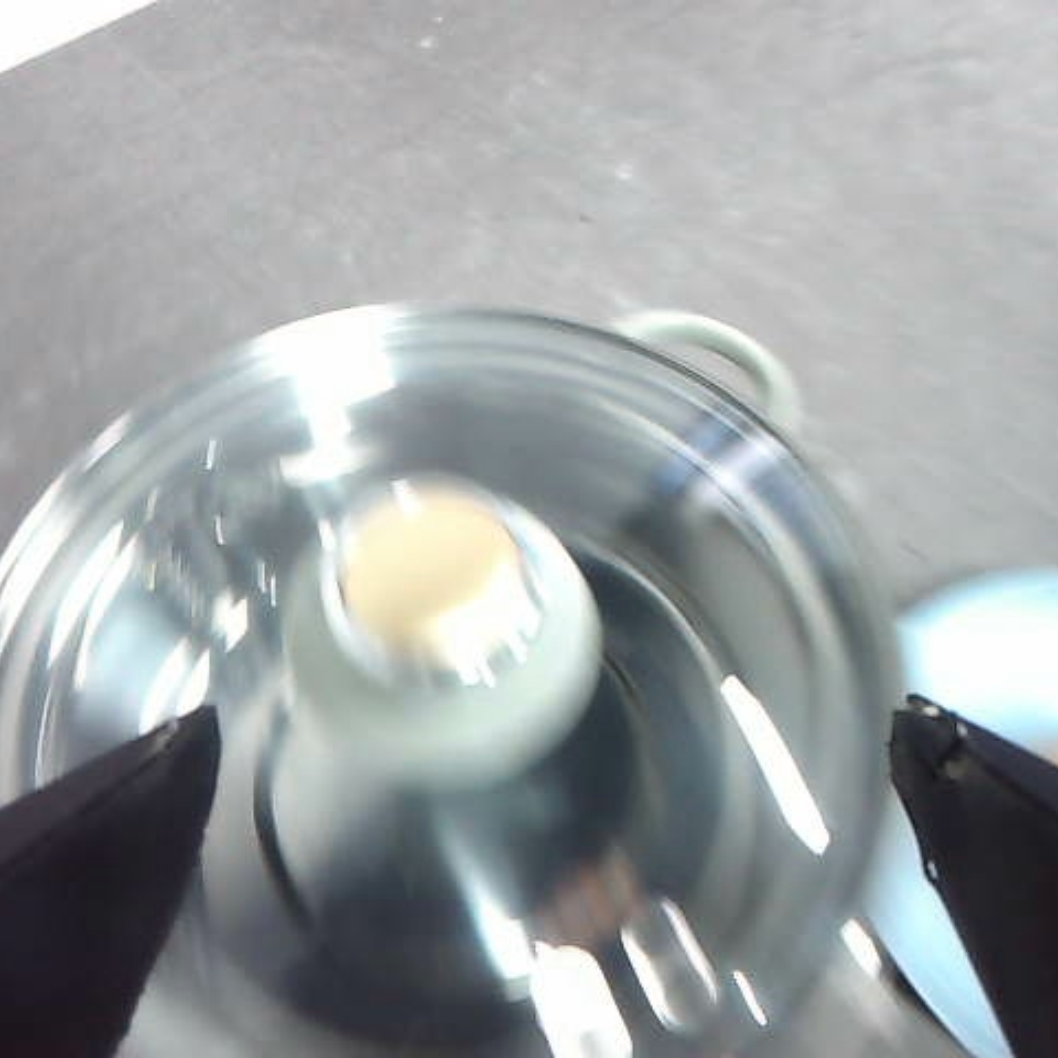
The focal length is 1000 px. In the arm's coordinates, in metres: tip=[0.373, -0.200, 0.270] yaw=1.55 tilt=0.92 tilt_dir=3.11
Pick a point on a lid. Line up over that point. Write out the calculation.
Lid: at (128, 574)
Going straight down, the gripper lands at: (554, 996)
Error right in the image ≈ -0.118 m
Error up in the image ≈ 0.092 m
Image right, in the arm's axes = (cos(yaw), sin(yaw)) = (cos(1.55), sin(1.55)) = (0.021, 1.000)
Image up, in the arm's axes = (-sin(yaw), cos(yaw)) = (-1.000, 0.021)
Move = error right × image right + error up × image up = -0.118 × (0.021, 1.000) + 0.092 × (-1.000, 0.021) = (-0.094, -0.116) m
Target = tip + move = (0.373, -0.200) + (-0.094, -0.116) = (0.279, -0.316) m
Distance to move = √((-0.094)² + (-0.116)²) = 0.149 m
Lined up before the move (within 0.02 m)? 0.149 ≥ 0.02, so no
